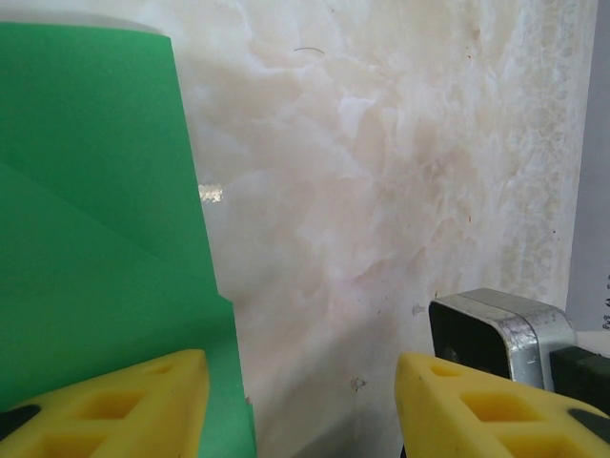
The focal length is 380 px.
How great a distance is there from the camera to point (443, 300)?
12.6 cm

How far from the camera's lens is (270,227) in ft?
0.365

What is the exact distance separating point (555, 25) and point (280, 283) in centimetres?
36.1

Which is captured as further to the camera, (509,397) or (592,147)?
(592,147)

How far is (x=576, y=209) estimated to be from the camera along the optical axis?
19.84 inches

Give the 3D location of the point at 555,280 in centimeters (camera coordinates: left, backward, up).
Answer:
(-29.9, -43.3, -5.6)

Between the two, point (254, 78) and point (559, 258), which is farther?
point (559, 258)

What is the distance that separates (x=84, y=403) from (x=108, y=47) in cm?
6.8

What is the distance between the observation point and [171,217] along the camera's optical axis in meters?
0.088

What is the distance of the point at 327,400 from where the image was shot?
0.459 ft

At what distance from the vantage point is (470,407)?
70mm

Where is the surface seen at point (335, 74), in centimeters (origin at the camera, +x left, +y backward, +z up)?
(-1.2, -12.5, 5.3)

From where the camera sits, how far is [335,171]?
0.130 metres

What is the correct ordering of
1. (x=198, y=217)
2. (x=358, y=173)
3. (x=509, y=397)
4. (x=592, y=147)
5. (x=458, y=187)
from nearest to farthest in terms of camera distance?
1. (x=509, y=397)
2. (x=198, y=217)
3. (x=358, y=173)
4. (x=458, y=187)
5. (x=592, y=147)

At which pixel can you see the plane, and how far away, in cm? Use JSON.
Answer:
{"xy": [95, 239], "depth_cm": 7.6}

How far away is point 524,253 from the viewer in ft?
1.054

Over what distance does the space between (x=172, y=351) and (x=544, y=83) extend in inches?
14.33
